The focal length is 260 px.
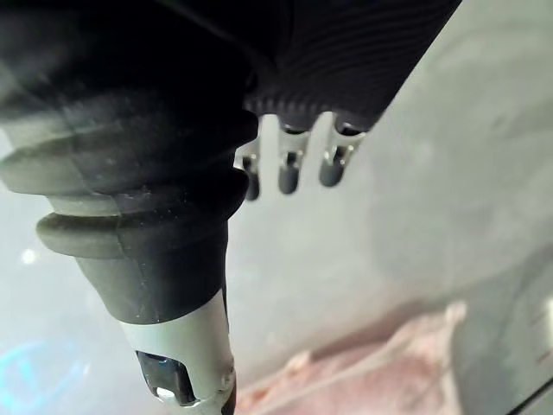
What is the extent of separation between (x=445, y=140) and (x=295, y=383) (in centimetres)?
33.8

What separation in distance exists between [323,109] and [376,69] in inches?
0.96

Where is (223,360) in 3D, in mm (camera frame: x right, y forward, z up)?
(-16, 94, -51)

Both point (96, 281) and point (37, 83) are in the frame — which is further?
point (96, 281)

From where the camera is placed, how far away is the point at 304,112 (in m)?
0.101

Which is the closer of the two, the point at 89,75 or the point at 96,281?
the point at 89,75

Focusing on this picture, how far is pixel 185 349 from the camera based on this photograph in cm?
8.1

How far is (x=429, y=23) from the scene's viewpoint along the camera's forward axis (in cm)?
6.6

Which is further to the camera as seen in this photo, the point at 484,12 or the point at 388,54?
the point at 484,12

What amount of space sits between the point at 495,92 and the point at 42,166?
18.04 inches

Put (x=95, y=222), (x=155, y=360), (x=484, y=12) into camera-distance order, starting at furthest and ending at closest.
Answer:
(x=484, y=12) > (x=155, y=360) > (x=95, y=222)

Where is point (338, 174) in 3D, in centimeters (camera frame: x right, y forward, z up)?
(5.2, 19.7, 3.3)

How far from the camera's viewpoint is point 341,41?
0.065 meters

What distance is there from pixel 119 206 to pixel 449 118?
0.381 meters

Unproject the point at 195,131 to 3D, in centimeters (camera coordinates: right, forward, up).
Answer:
(-1.4, 5.1, 1.7)

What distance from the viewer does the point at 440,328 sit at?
342mm

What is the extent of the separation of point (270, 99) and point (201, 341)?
3.21 inches

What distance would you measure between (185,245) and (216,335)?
0.040m

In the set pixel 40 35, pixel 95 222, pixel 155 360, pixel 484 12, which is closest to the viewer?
pixel 40 35

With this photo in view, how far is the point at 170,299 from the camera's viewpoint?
0.230 ft

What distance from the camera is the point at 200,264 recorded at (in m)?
0.071

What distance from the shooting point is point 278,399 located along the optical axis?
0.294 meters

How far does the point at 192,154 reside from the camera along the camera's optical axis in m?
0.052
